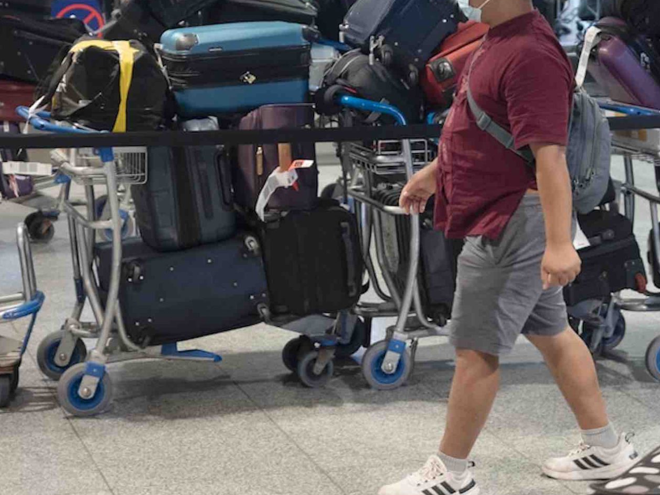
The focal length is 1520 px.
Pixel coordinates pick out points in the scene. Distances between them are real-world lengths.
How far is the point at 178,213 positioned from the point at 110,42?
24.8 inches

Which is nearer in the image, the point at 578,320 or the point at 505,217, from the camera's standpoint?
the point at 505,217

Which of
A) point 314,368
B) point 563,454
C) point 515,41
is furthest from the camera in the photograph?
point 314,368

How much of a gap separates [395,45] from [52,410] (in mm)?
1761

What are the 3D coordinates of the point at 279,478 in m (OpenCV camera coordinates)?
(-0.15, 0.70, 4.60)

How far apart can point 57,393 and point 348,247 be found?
1148mm

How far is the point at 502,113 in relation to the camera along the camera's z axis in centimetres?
398

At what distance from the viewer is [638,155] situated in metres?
5.57

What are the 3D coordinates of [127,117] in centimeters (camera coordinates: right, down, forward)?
(-68, -44, 522)

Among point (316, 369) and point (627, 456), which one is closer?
point (627, 456)

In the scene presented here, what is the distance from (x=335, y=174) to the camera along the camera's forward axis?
1067 cm

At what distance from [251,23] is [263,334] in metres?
1.58

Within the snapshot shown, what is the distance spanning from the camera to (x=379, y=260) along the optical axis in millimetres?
5657

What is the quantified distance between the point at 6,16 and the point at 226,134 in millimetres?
2870

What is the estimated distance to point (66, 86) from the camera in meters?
5.26

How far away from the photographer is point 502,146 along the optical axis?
13.2 feet

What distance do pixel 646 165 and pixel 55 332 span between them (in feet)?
21.5

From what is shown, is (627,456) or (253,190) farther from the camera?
(253,190)

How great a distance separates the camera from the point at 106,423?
206 inches

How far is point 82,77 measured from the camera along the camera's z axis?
5.21 metres

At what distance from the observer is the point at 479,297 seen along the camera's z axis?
4.13 m

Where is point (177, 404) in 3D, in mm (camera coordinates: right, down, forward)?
(-537, 557, 5435)

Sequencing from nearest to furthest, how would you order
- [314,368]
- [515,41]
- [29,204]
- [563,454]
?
[515,41], [563,454], [314,368], [29,204]
